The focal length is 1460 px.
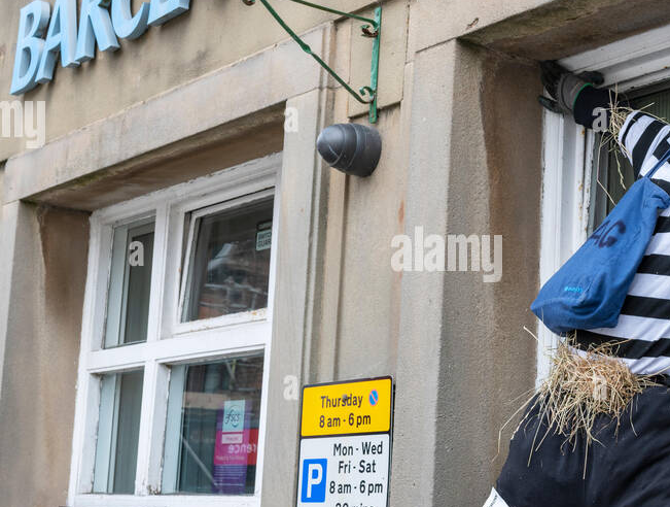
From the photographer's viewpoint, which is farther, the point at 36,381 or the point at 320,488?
the point at 36,381

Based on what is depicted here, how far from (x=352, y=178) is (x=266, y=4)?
63 cm

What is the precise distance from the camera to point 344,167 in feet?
14.1

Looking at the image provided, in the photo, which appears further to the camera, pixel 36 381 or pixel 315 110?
pixel 36 381

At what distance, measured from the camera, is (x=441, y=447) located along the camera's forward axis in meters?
3.86

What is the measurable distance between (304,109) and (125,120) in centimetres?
117

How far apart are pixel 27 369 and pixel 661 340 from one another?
3.42 m

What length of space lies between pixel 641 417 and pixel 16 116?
3.89 metres

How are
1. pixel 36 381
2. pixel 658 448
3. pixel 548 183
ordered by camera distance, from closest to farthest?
pixel 658 448, pixel 548 183, pixel 36 381

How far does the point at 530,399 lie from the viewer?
3865mm

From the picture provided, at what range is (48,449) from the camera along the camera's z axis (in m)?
6.13

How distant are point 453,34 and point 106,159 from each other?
6.45ft

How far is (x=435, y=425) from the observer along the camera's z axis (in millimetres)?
3857

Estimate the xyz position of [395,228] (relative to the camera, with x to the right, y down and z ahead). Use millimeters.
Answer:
(175, -72, 4207)

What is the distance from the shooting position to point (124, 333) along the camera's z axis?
6.11 metres

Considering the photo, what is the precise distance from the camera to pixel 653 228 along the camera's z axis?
11.2 feet

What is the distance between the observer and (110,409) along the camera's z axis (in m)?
6.13

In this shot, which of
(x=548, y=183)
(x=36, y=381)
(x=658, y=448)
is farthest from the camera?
(x=36, y=381)

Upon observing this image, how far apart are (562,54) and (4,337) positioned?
297 cm

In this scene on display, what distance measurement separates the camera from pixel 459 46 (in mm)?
4069

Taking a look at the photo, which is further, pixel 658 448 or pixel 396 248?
pixel 396 248

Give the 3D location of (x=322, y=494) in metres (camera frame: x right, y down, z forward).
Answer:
(-0.04, 0.70, 4.26)

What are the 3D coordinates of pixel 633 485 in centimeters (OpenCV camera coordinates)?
(68, 53, 327)
